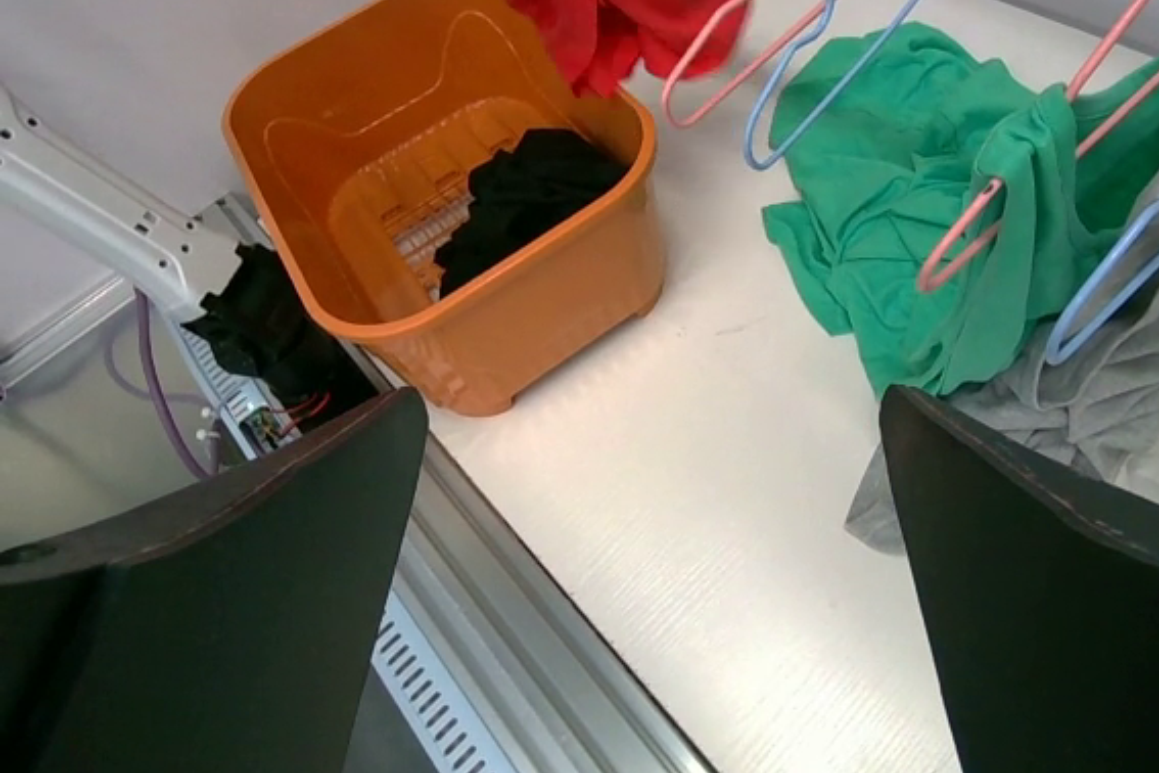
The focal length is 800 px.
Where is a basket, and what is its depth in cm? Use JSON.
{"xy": [514, 293], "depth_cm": 53.8}
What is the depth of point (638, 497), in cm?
59.0
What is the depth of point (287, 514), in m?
0.096
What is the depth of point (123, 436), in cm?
72.5
